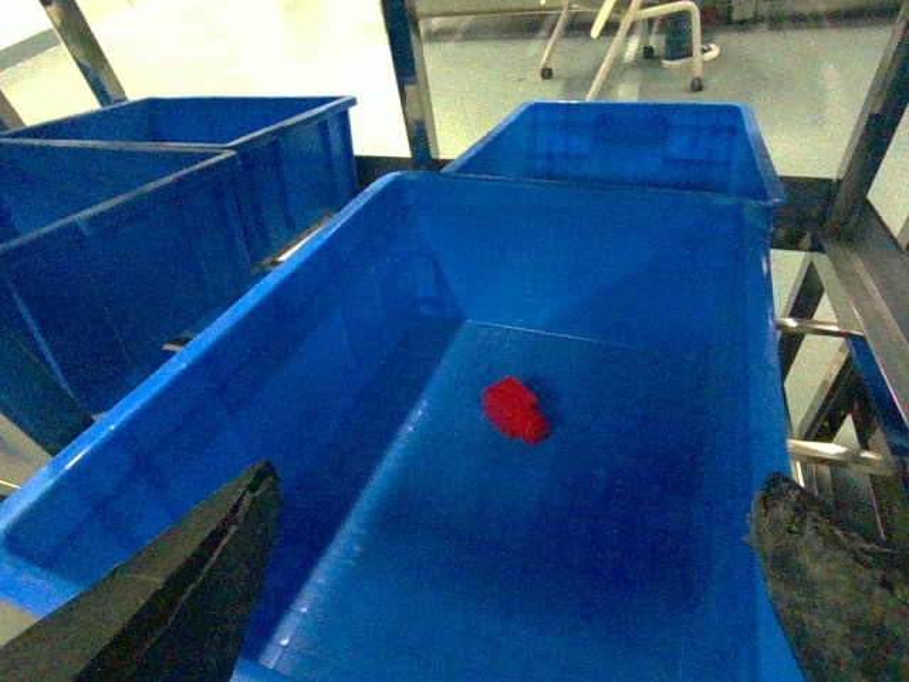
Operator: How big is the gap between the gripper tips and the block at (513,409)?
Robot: approx. 0.374 meters
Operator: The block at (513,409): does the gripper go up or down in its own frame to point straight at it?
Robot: down
